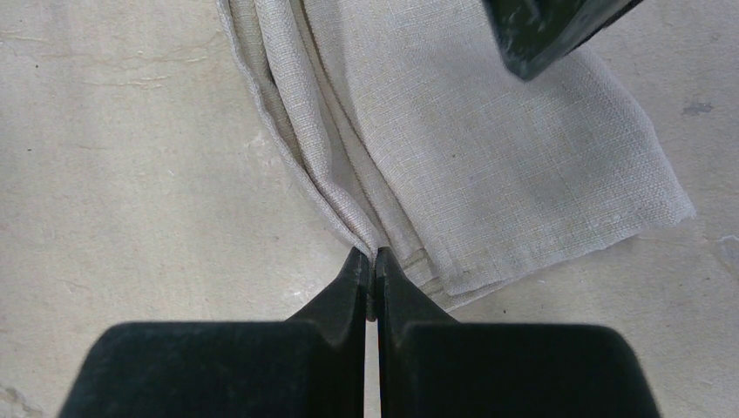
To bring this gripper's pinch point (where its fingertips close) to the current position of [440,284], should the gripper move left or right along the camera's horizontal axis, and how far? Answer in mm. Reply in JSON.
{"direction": "right", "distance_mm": 29}

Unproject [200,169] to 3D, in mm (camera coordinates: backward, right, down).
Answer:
(-183, -86, -22)

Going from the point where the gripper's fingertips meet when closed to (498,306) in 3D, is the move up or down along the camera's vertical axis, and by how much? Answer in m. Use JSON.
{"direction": "down", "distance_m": 0.024}

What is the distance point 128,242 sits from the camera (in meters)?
0.190

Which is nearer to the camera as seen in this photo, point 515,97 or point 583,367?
point 583,367

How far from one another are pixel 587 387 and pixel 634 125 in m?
0.144

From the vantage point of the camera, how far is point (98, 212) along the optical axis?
19.2 cm

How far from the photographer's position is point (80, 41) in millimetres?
192

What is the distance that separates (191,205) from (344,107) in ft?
0.294

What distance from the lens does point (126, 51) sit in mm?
188

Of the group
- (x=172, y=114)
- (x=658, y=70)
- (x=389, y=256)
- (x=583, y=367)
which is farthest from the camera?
(x=172, y=114)

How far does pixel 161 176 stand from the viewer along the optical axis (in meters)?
0.186

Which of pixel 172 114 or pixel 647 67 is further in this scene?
pixel 172 114

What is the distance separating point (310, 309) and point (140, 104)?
16.4 cm

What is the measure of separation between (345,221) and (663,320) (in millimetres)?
135

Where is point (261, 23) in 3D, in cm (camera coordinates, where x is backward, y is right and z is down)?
(-15.3, -4.7, -7.8)

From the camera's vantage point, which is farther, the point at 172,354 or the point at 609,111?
the point at 609,111

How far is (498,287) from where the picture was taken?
0.526 ft

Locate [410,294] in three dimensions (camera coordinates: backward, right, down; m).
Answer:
(-0.095, 0.008, 0.020)

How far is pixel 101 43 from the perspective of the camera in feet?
0.623

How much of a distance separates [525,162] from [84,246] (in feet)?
0.720

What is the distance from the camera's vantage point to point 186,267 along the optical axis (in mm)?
185

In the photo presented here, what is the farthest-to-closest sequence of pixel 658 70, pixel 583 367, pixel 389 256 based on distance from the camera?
pixel 658 70 → pixel 389 256 → pixel 583 367

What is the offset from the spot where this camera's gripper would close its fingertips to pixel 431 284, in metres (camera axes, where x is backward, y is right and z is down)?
(-0.013, 0.025, 0.014)

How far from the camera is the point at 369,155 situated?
164 mm

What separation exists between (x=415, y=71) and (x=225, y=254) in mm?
122

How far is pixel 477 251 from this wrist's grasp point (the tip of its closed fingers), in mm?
44
